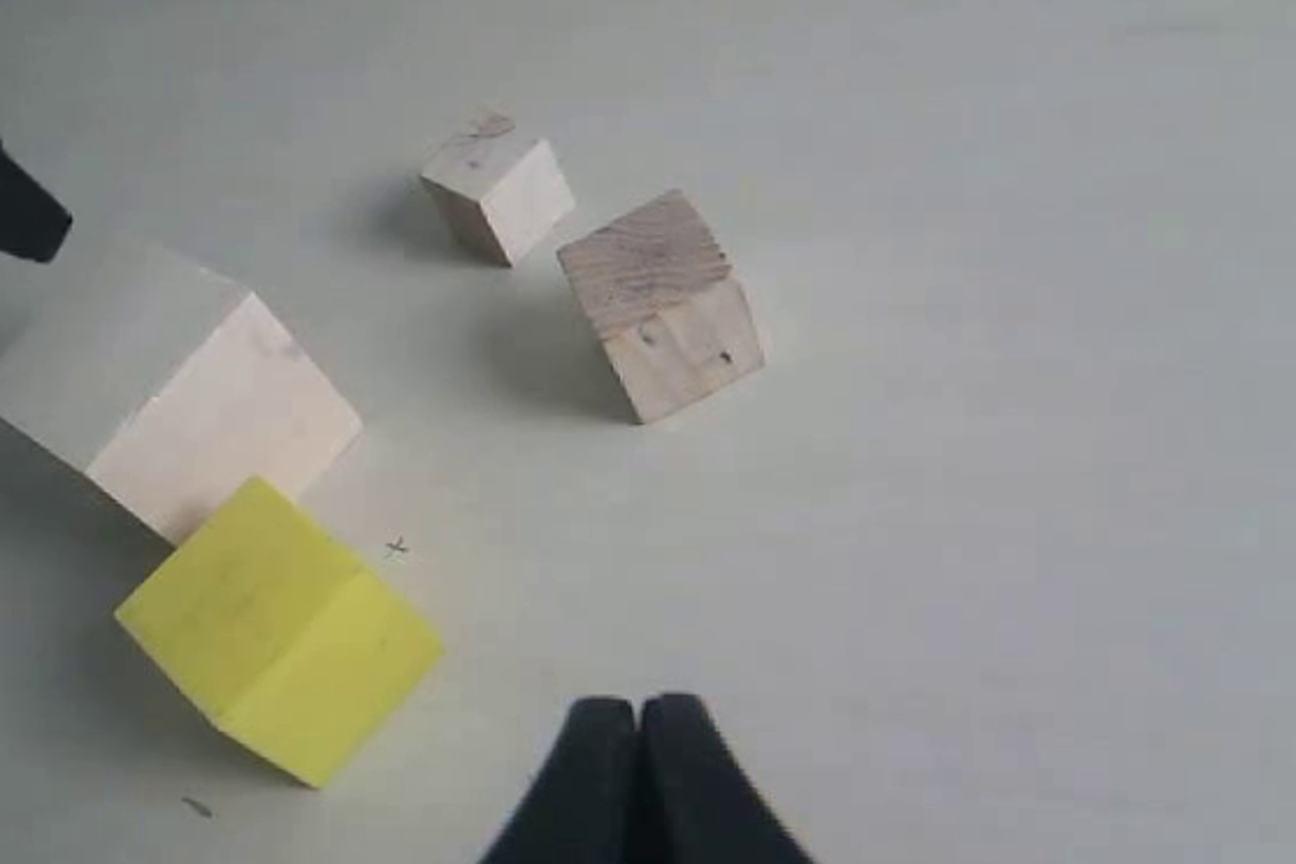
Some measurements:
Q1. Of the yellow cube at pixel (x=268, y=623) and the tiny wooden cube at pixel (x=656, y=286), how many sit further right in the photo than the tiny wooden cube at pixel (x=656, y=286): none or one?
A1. none

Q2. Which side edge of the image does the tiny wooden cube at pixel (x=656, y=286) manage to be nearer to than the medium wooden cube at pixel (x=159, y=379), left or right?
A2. right

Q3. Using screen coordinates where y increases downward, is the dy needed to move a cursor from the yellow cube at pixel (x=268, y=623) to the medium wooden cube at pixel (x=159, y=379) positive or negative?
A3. negative

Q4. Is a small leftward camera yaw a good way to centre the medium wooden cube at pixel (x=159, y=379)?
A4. yes

